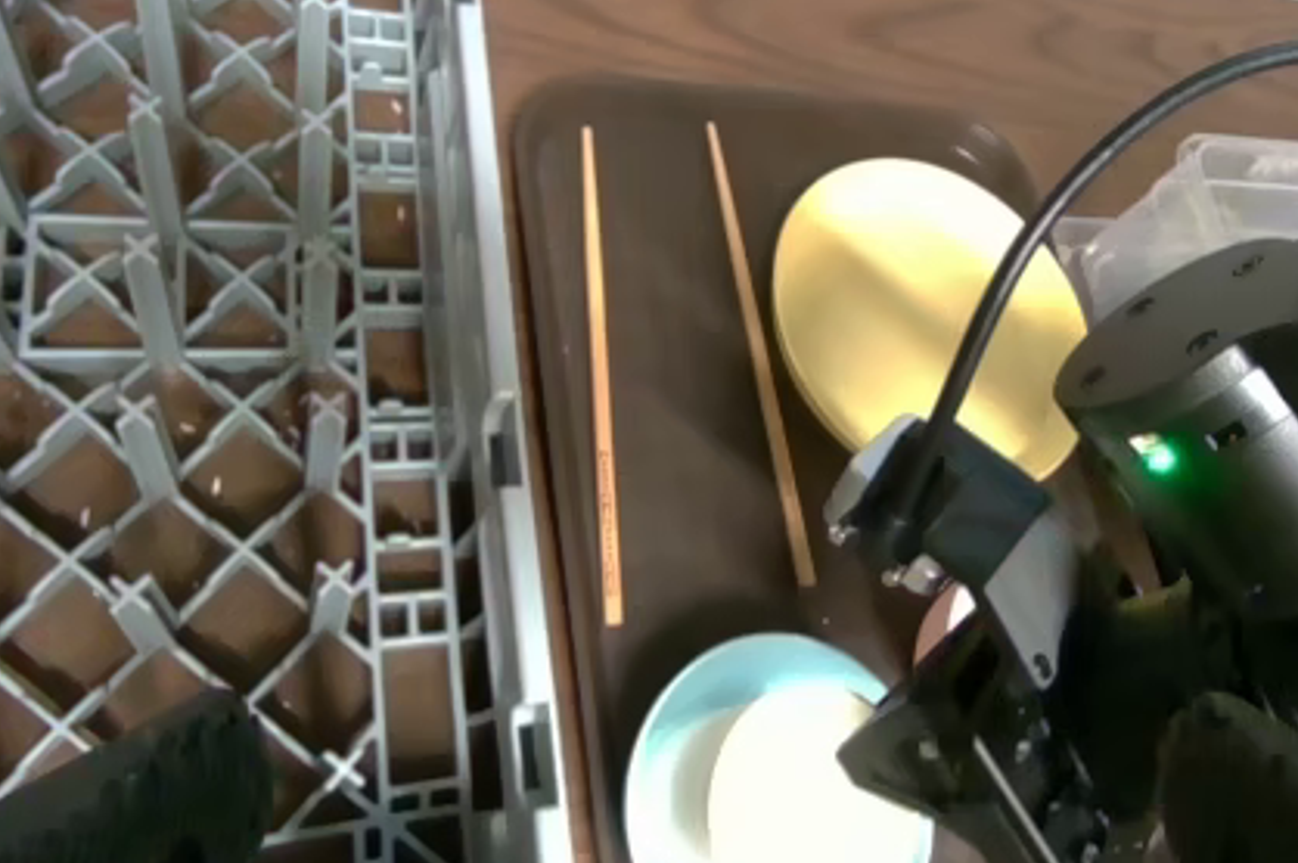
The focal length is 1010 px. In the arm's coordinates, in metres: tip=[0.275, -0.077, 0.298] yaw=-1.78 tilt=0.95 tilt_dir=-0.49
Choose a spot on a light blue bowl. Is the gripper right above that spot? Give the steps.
Light blue bowl: pixel (762, 662)
Going straight down, the gripper lands at: (382, 827)
Gap right in the image ≈ 0.130 m
Gap up in the image ≈ 0.061 m
Image right, in the arm's axes = (cos(yaw), sin(yaw)) = (cos(-1.78), sin(-1.78)) = (-0.208, -0.978)
Image up, in the arm's axes = (-sin(yaw), cos(yaw)) = (0.978, -0.208)
Move = gap right × image right + gap up × image up = 0.130 × (-0.208, -0.978) + 0.061 × (0.978, -0.208) = (0.033, -0.140) m
Goal = tip + move = (0.275, -0.077) + (0.033, -0.140) = (0.308, -0.217) m
Distance to move = √(0.033² + (-0.140)²) = 0.144 m
Lined up (within 0.02 m)? 0.144 ≥ 0.02, so no
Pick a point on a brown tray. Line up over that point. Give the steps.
Brown tray: pixel (712, 591)
Going straight down, the gripper lands at: (382, 827)
Gap right in the image ≈ 0.124 m
Gap up in the image ≈ 0.097 m
Image right, in the arm's axes = (cos(yaw), sin(yaw)) = (cos(-1.78), sin(-1.78)) = (-0.208, -0.978)
Image up, in the arm's axes = (-sin(yaw), cos(yaw)) = (0.978, -0.208)
Move = gap right × image right + gap up × image up = 0.124 × (-0.208, -0.978) + 0.097 × (0.978, -0.208) = (0.069, -0.141) m
Goal = tip + move = (0.275, -0.077) + (0.069, -0.141) = (0.344, -0.218) m
Distance to move = √(0.069² + (-0.141)²) = 0.157 m
Lined up before moving (within 0.02 m)? 0.157 ≥ 0.02, so no
